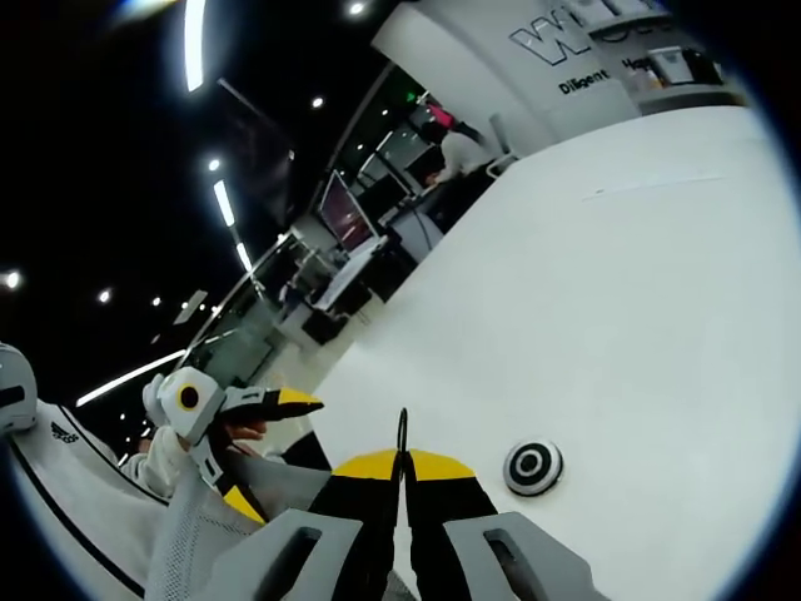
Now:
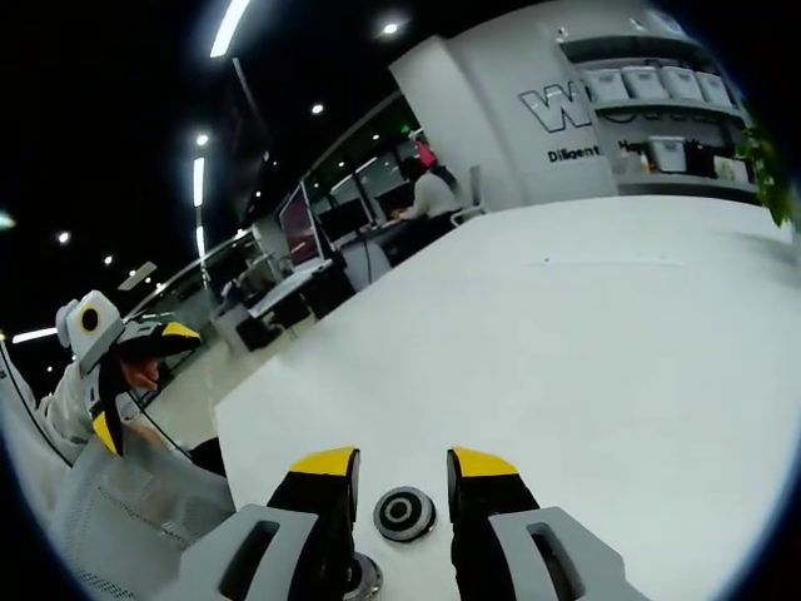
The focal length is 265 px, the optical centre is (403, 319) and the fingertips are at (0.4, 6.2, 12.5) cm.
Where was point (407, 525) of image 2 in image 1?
[538, 477]
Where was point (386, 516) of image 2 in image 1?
[516, 470]
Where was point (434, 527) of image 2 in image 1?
[562, 476]
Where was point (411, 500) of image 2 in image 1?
[540, 451]
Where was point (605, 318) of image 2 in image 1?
[668, 240]
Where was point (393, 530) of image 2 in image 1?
[524, 484]
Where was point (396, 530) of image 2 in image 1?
[527, 484]
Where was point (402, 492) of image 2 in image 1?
[531, 444]
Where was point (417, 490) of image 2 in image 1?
[545, 440]
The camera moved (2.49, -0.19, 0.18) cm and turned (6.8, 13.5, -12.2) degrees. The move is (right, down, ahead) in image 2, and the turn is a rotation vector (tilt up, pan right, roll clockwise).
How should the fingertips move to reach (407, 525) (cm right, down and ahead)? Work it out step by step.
In image 1: (538, 477)
Lens distortion: too large to triangulate
Depth ≈ 13.1 cm
Right of the camera ≈ 0.2 cm
Down from the camera ≈ 13.1 cm
Offset = (right, down, depth) − fingertips = (0.2, 13.1, 13.1) − (0.4, 6.2, 12.5) = (-0.2, 6.9, 0.6) cm
Is that point where the fingertips would close? no
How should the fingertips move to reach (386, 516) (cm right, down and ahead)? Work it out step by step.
In image 1: (516, 470)
Lens distortion: too large to triangulate
Depth ≈ 14.1 cm
Right of the camera ≈ -1.2 cm
Down from the camera ≈ 13.2 cm
Offset = (right, down, depth) − fingertips = (-1.2, 13.2, 14.1) − (0.4, 6.2, 12.5) = (-1.6, 7.0, 1.6) cm
Is that point where the fingertips would close? no
